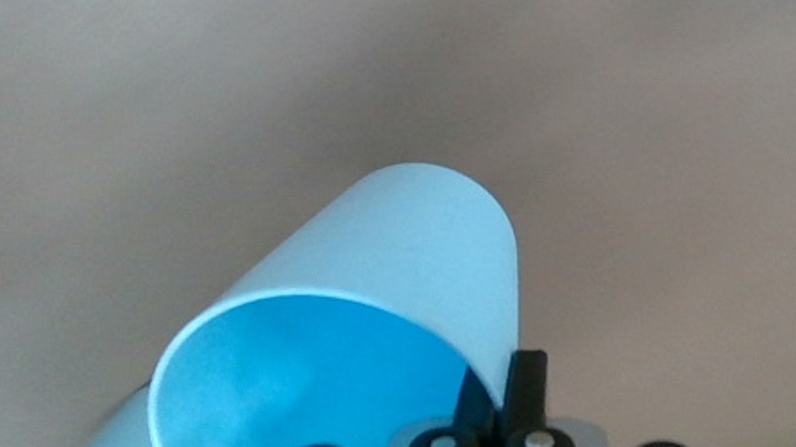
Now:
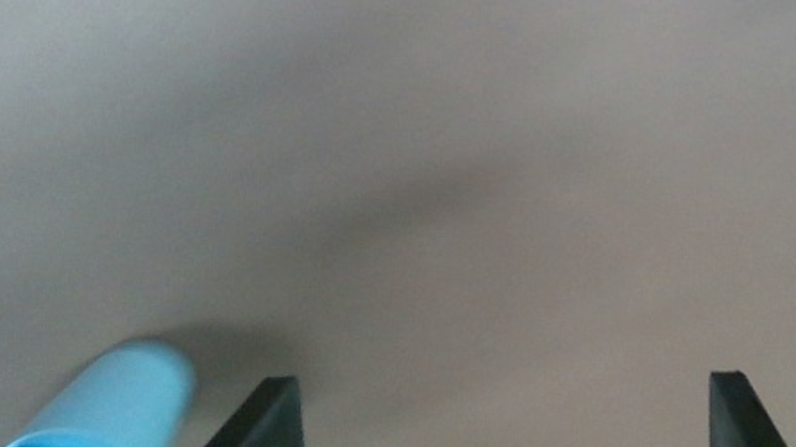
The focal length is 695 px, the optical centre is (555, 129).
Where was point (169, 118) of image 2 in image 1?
[126, 182]
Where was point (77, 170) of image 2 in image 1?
[59, 241]
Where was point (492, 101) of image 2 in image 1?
[424, 120]
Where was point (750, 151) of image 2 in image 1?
[706, 131]
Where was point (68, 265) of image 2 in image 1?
[76, 326]
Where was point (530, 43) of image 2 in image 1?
[447, 58]
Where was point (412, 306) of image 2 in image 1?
hidden
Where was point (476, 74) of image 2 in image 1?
[402, 96]
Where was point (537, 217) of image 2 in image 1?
hidden
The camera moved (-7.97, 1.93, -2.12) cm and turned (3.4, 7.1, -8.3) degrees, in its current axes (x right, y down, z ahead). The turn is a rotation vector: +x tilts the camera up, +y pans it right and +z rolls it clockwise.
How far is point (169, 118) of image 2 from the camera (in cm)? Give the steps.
In image 1: (126, 182)
Lens distortion: small
Corrected for the turn = (126, 182) rotated by (-3.4, -7.1, 8.3) degrees = (-12, 155)
Shift in x = -12 − 169 = -181 px
Pixels from centre = -12 − 555 = -567 px
Depth = (focal length × move right − pixels from centre × move ahead) ÷ shift = (695 × (-7.97) − (-567) × (-2.12)) ÷ (-181) = (-5539.15 − 1202.04) ÷ (-181) = -6741.19 ÷ (-181) = 37.2 cm
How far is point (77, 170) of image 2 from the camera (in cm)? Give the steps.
In image 1: (59, 241)
Lens distortion: small
Corrected for the turn = (59, 241) rotated by (-3.4, -7.1, 8.3) degrees = (-106, 210)
Shift in x = -106 − 77 = -183 px
Pixels from centre = -106 − 555 = -661 px
Depth = (focal length × move right − pixels from centre × move ahead) ÷ shift = (695 × (-7.97) − (-661) × (-2.12)) ÷ (-183) = (-5539.15 − 1401.32) ÷ (-183) = -6940.47 ÷ (-183) = 37.9 cm
